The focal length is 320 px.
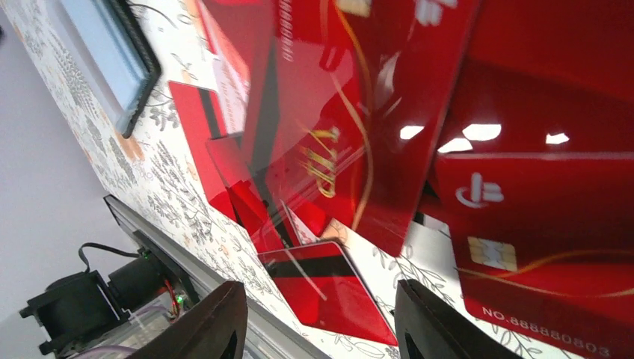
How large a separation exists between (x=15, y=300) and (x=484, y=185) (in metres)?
0.824

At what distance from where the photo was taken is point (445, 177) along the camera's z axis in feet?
0.260

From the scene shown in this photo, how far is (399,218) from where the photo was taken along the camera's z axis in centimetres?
9.6

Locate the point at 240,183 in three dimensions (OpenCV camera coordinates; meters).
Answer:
(-0.041, 0.001, 0.169)

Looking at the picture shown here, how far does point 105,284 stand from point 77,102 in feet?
0.779

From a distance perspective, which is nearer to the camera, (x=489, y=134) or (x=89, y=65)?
(x=489, y=134)

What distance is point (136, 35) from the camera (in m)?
0.174

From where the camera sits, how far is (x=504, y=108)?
63mm

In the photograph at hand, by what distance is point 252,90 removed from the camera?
4.76 inches

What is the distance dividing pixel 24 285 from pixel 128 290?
1.188ft

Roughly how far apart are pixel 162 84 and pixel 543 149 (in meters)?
0.191

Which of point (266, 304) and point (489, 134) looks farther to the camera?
point (266, 304)

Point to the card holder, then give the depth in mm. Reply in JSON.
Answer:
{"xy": [112, 52], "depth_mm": 190}

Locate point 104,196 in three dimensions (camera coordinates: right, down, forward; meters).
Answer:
(-0.449, 0.029, 0.666)

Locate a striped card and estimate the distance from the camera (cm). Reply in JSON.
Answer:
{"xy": [329, 288], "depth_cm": 15.4}

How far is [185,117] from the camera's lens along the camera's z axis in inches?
7.27

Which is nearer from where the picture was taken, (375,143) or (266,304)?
(375,143)

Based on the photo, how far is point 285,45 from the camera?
9.6 cm

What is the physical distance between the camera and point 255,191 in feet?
0.525
